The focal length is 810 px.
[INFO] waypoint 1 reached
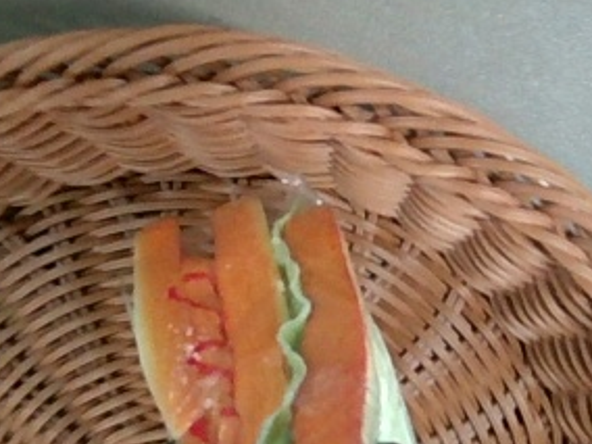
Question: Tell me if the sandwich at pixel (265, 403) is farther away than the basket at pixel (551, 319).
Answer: Nope.

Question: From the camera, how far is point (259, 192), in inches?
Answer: Around 8.5 inches.

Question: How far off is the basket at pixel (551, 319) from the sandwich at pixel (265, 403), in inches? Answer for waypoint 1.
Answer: Around 3.6 inches.

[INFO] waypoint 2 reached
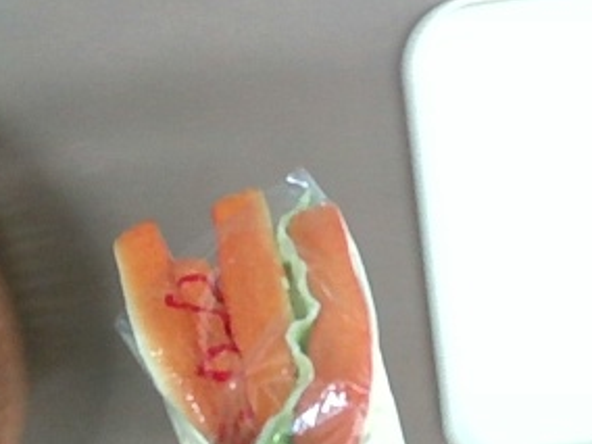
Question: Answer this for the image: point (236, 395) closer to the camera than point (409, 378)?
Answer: Yep.

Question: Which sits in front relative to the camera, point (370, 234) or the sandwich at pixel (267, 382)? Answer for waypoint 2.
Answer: The sandwich at pixel (267, 382).

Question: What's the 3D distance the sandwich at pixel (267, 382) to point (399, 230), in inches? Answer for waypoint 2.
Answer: Around 11.7 inches.

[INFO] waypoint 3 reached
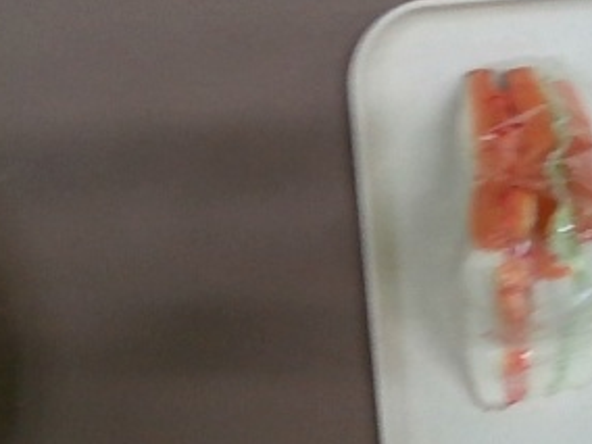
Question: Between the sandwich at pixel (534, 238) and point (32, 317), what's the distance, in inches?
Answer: Around 9.4 inches.

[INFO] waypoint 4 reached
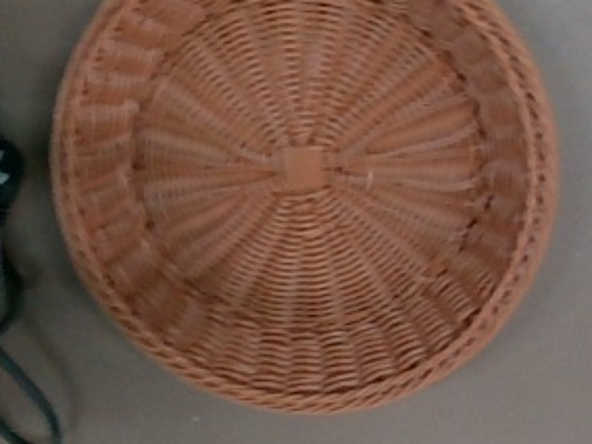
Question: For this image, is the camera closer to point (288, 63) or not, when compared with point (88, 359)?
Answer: Yep.

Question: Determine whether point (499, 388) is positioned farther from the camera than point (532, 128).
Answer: Yep.

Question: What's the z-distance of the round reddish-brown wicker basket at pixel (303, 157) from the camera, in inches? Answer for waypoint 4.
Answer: Around 19.8 inches.

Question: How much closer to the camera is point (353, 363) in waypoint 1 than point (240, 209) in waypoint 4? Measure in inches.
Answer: 14.4 inches.

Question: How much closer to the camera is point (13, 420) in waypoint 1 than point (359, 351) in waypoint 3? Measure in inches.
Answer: 5.4 inches.

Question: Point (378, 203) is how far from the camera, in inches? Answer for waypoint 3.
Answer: Around 14.0 inches.

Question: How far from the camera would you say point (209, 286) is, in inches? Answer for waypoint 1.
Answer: Around 6.9 inches.

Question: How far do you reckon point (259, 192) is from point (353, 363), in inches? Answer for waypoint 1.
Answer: Around 3.0 inches.

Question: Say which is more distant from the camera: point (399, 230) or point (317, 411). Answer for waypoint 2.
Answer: Point (399, 230).

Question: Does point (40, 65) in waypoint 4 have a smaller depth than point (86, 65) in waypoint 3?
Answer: Nope.

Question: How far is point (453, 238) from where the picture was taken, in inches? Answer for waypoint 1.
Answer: Around 8.2 inches.

